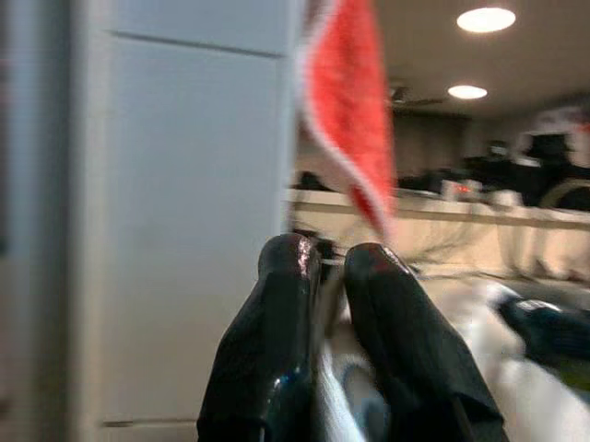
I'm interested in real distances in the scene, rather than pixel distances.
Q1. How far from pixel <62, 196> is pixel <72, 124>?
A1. 1.9 inches

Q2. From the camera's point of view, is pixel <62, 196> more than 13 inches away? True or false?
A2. false

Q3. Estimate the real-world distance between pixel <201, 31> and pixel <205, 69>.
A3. 1.0 inches

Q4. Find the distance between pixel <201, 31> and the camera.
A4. 10.6 inches

